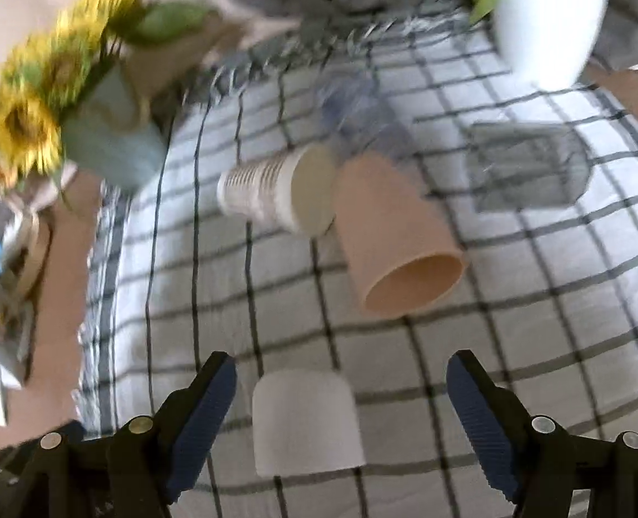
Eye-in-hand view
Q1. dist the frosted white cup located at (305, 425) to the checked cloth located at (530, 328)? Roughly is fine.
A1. approx 17 cm

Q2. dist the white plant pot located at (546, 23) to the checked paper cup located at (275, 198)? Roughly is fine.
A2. approx 32 cm

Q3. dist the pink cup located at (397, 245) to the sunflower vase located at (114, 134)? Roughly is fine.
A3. approx 36 cm

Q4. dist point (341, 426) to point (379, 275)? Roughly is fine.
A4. approx 11 cm

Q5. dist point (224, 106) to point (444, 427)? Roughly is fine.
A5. approx 47 cm

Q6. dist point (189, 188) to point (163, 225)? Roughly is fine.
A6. approx 5 cm

